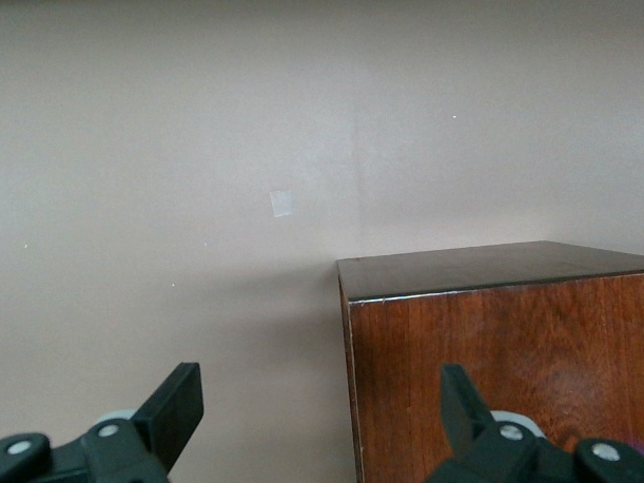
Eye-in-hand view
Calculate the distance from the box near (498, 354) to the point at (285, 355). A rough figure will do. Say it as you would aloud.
two hundred eighty-one millimetres
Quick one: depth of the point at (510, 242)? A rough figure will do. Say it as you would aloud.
five hundred one millimetres
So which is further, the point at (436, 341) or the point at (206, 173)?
the point at (206, 173)
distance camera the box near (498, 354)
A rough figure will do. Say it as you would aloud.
two hundred ninety-four millimetres
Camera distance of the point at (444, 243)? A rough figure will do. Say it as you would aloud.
five hundred millimetres
